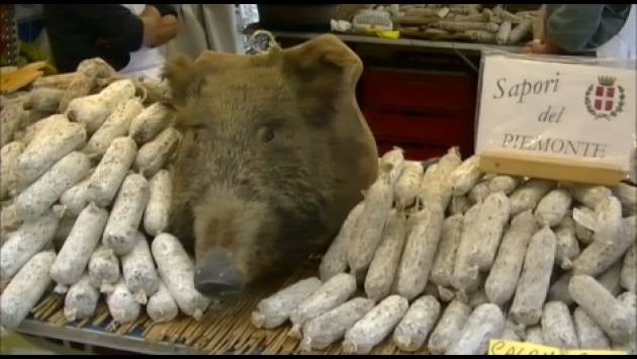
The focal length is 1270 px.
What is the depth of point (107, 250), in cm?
209.2
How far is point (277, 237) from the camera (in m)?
2.057
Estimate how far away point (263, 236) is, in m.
2.026
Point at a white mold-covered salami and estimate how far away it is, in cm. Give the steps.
Position in the image: (370, 226)
Edge pixels: (354, 273), (386, 174)
Size in the image = √((386 − 354)² + (273 − 174)²) = 104 px
Physical size ≈ 17.0 cm
Distance = focal length × physical size / size in the image = 1270 × 17.0 / 104 = 207.6 cm
